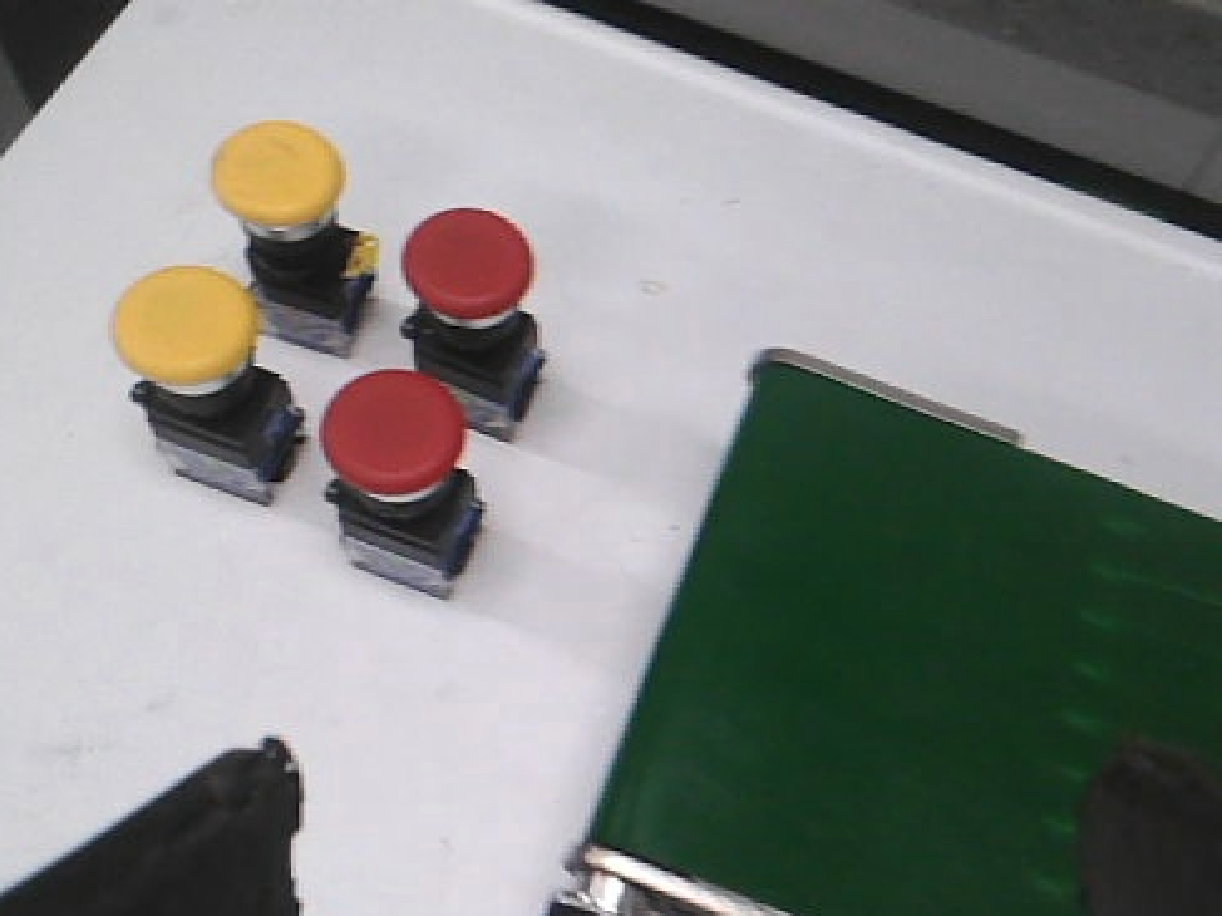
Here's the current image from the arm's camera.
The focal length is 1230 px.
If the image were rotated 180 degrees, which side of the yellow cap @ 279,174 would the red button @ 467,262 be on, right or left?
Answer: left
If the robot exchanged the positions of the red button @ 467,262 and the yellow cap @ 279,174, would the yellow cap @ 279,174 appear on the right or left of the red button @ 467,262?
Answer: right
